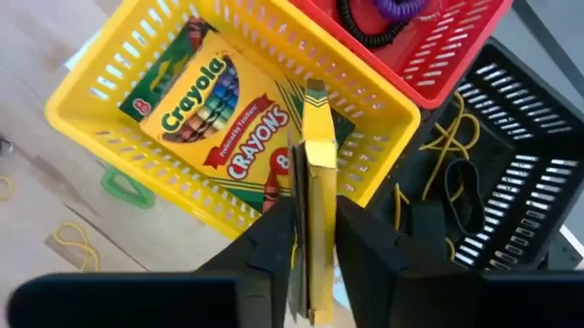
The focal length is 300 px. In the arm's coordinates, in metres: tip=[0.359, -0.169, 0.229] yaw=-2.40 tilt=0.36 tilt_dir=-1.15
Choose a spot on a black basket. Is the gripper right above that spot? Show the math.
Black basket: pixel (511, 183)
Going straight down, the gripper lands at: (319, 213)
Error right in the picture ≈ 0.168 m
Error up in the picture ≈ 0.000 m
Picture right, in the arm's axes = (cos(yaw), sin(yaw)) = (cos(-2.40), sin(-2.40)) = (-0.737, -0.675)
Picture up, in the arm's axes = (-sin(yaw), cos(yaw)) = (0.675, -0.737)
Move = error right · picture right + error up · picture up = 0.168 · (-0.737, -0.675) + 0.000 · (0.675, -0.737) = (-0.124, -0.113) m
Goal = tip + move = (0.359, -0.169) + (-0.124, -0.113) = (0.235, -0.282) m
Distance to move = √((-0.124)² + (-0.113)²) = 0.168 m
Lined up (within 0.02 m)? 0.168 ≥ 0.02, so no
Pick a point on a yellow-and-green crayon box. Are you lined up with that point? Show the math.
Yellow-and-green crayon box: pixel (317, 173)
Going straight down, the gripper lands at: (319, 213)
Error right in the picture ≈ -0.006 m
Error up in the picture ≈ 0.016 m
Picture right, in the arm's axes = (cos(yaw), sin(yaw)) = (cos(-2.40), sin(-2.40)) = (-0.737, -0.675)
Picture up, in the arm's axes = (-sin(yaw), cos(yaw)) = (0.675, -0.737)
Move = error right · picture right + error up · picture up = -0.006 · (-0.737, -0.675) + 0.016 · (0.675, -0.737) = (0.015, -0.008) m
Goal = tip + move = (0.359, -0.169) + (0.015, -0.008) = (0.374, -0.177) m
Distance to move = √(0.015² + (-0.008)²) = 0.017 m
Lined up (within 0.02 m)? 0.017 < 0.02, so yes
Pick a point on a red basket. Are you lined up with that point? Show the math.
Red basket: pixel (429, 46)
Going straight down, the gripper lands at: (319, 213)
Error right in the picture ≈ 0.098 m
Error up in the picture ≈ 0.099 m
Picture right, in the arm's axes = (cos(yaw), sin(yaw)) = (cos(-2.40), sin(-2.40)) = (-0.737, -0.675)
Picture up, in the arm's axes = (-sin(yaw), cos(yaw)) = (0.675, -0.737)
Move = error right · picture right + error up · picture up = 0.098 · (-0.737, -0.675) + 0.099 · (0.675, -0.737) = (-0.005, -0.139) m
Goal = tip + move = (0.359, -0.169) + (-0.005, -0.139) = (0.354, -0.308) m
Distance to move = √((-0.005)² + (-0.139)²) = 0.139 m
Lined up (within 0.02 m)? 0.139 ≥ 0.02, so no
